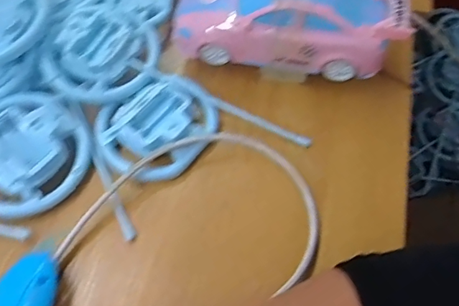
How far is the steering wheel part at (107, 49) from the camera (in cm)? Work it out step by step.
Edges: (40, 56), (160, 56)
Actual size ~ 11.0 cm
Size in the image = 160 - 40 = 120 px
Focal length ~ 480 px
Depth = focal length * actual size / size in the image = 480 * 11.0 / 120 = 44.0 cm
